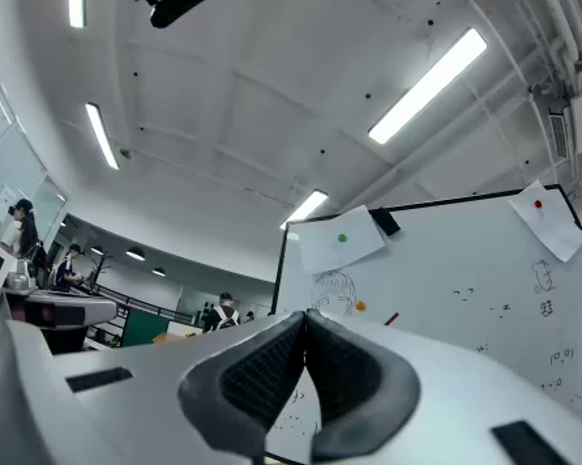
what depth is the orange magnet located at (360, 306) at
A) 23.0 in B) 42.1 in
A
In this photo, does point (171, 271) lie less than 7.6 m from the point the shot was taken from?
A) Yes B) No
A
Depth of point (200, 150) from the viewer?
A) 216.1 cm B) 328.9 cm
B
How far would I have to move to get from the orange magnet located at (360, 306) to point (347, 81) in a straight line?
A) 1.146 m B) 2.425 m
B
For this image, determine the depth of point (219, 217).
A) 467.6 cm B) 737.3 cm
A
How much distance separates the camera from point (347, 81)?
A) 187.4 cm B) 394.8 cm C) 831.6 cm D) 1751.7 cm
A
